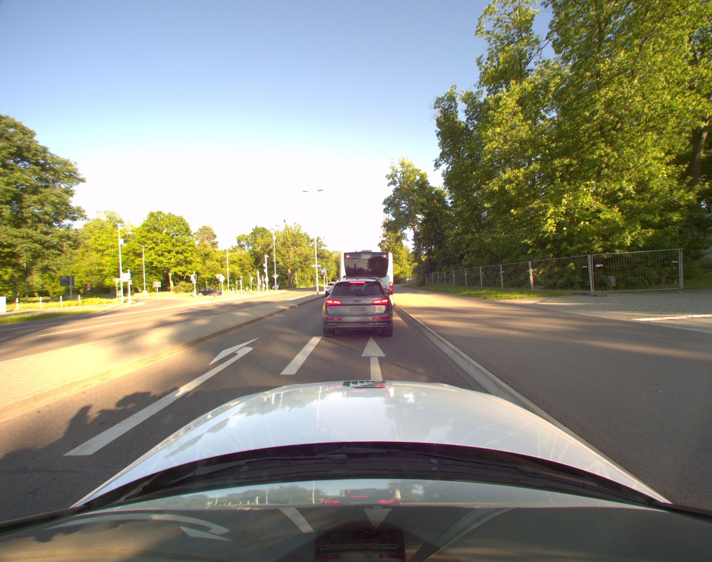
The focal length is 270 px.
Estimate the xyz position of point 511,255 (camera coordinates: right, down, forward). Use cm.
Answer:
(1224, -195, 2167)

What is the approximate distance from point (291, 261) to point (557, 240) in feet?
191

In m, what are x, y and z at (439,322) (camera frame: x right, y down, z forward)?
(2.41, 1.32, 8.23)

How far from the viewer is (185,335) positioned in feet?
23.8

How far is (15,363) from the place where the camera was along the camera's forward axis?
4.77 m

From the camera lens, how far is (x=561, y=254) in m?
17.5

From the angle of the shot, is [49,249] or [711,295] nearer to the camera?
[711,295]

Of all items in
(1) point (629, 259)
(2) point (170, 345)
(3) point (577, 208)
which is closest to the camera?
(2) point (170, 345)

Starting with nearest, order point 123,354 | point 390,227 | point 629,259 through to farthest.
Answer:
point 123,354 → point 629,259 → point 390,227

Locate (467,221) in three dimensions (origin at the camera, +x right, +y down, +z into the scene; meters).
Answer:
(11.74, -6.30, 29.46)

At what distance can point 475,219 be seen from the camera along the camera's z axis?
2791cm

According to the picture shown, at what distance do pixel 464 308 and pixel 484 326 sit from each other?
13.6ft

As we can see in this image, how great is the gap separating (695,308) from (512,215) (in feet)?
47.1

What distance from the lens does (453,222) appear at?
110ft

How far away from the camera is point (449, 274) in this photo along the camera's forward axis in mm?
34137

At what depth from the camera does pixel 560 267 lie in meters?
15.7

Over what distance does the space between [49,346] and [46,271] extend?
3203 cm

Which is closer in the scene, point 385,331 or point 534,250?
point 385,331

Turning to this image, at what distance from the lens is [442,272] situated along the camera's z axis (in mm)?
35773

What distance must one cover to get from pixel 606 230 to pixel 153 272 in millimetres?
85857

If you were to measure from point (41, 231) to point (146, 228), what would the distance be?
45186 mm

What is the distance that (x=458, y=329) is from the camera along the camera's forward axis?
690 centimetres
